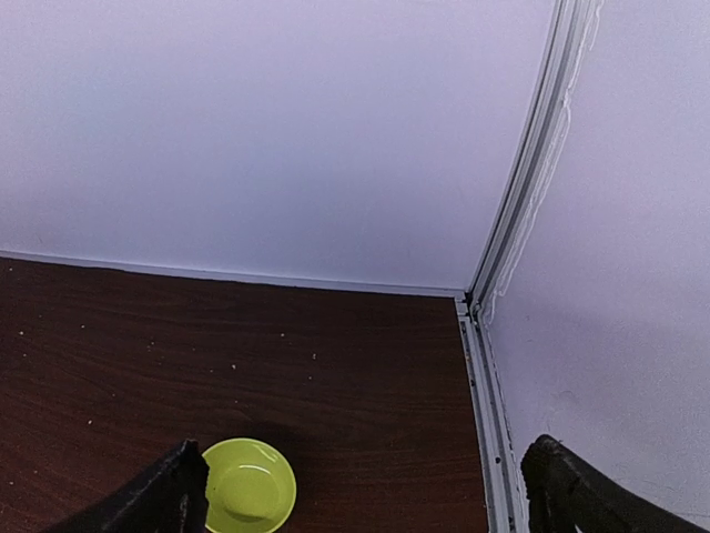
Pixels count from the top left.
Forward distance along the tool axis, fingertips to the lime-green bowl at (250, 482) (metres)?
0.167 metres
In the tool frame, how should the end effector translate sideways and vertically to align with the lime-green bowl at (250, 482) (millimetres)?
124 millimetres left / 278 millimetres down
